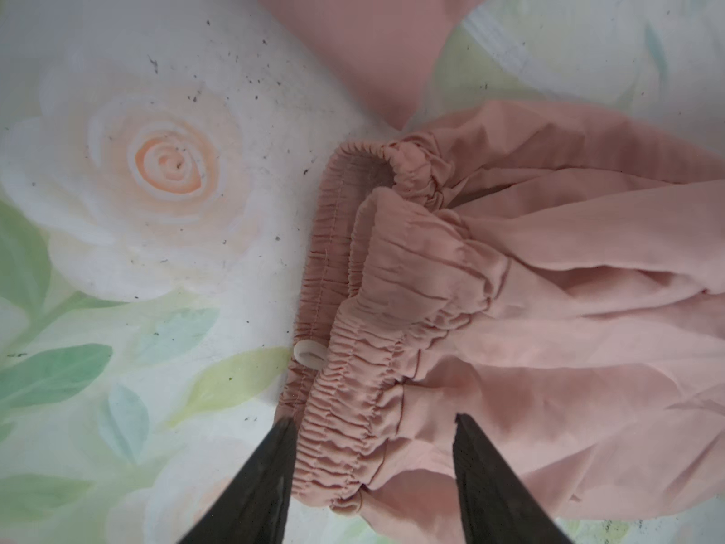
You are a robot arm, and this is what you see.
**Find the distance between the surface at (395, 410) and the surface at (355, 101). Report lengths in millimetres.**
The distance is about 144 mm.

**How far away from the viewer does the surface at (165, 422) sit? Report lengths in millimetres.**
It's roughly 157 mm from the lens.

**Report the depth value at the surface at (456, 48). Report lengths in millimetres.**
174 mm from the camera.

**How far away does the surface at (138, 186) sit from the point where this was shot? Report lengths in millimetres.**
Approximately 139 mm.

